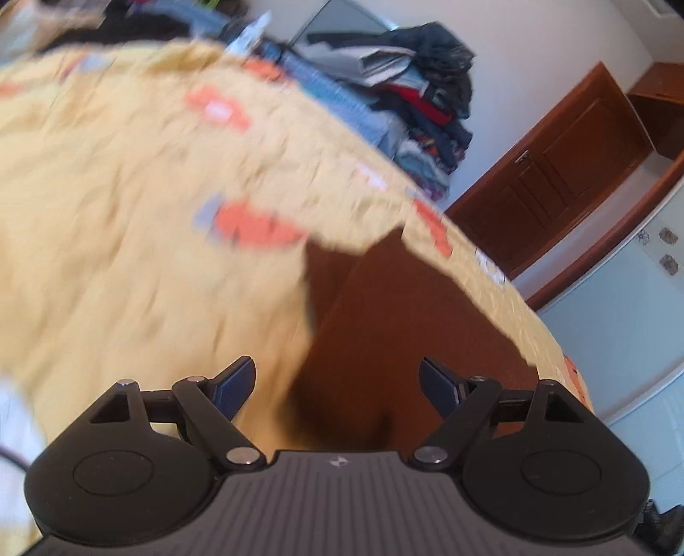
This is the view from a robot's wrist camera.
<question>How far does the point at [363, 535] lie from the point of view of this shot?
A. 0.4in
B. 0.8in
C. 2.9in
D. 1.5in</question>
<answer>D.</answer>
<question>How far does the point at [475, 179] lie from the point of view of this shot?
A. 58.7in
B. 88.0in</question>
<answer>B.</answer>
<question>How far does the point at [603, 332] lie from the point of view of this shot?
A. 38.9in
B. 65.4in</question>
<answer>A.</answer>
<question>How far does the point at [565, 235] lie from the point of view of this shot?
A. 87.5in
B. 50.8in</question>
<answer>A.</answer>
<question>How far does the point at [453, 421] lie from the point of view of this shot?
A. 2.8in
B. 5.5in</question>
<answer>A.</answer>
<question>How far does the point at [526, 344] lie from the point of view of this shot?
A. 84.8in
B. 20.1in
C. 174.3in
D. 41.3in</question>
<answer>B.</answer>
